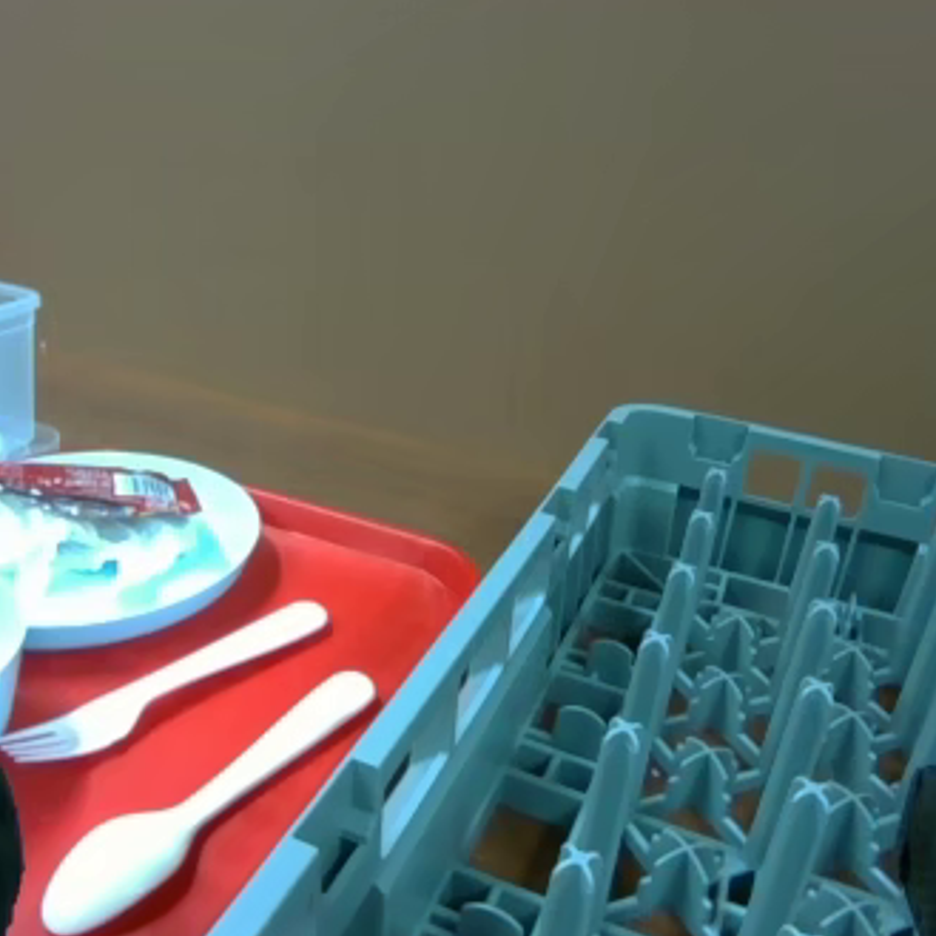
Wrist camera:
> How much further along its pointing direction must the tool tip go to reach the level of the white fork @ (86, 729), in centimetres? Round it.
approx. 21 centimetres
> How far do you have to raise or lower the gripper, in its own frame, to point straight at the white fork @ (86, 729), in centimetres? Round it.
down: 17 centimetres
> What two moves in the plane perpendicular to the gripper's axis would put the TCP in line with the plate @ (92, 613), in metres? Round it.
left: 0.17 metres, down: 0.16 metres
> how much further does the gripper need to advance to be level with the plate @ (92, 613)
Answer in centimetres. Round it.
approx. 28 centimetres
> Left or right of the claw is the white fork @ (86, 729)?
left
